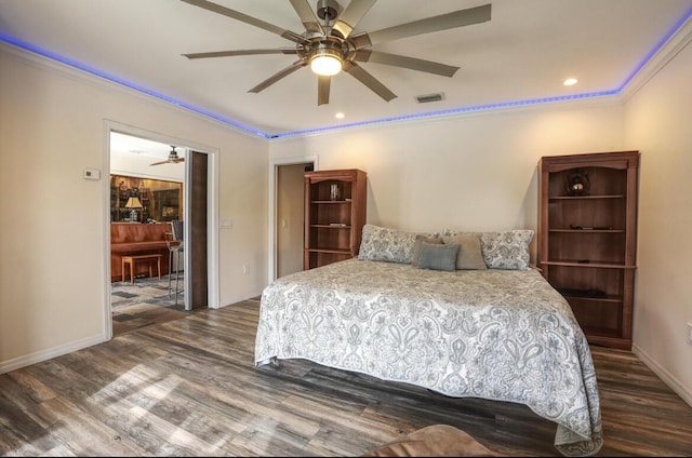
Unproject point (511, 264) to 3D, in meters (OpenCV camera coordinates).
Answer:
(1.62, 0.34, 2.99)

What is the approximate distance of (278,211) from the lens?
5.09 m

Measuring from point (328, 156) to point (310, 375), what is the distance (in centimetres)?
309

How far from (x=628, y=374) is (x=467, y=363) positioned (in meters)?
1.66

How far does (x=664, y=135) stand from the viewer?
240cm

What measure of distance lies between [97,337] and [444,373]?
3132 mm

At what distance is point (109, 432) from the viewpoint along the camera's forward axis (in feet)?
5.56

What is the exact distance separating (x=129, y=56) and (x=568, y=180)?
4.28 meters

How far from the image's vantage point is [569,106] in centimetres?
329

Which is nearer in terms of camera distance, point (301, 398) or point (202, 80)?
point (301, 398)

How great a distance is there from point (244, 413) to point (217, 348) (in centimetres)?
111

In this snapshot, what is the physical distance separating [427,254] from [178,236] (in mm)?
3803

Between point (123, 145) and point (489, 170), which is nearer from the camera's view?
point (489, 170)

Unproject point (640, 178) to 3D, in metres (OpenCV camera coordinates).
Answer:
(2.68, -0.46, 2.78)

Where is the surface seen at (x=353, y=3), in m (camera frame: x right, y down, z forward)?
(0.04, -1.12, 1.53)

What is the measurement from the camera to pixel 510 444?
64.8 inches

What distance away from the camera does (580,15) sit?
1.96 m

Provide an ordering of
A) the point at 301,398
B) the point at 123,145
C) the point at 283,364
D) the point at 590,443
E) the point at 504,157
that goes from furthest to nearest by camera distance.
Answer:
the point at 123,145, the point at 504,157, the point at 283,364, the point at 301,398, the point at 590,443

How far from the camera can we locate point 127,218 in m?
6.54

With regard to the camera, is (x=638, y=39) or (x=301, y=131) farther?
(x=301, y=131)

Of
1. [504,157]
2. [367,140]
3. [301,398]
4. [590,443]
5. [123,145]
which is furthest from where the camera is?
[123,145]

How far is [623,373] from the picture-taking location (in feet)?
7.92

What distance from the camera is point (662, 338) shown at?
93.4 inches
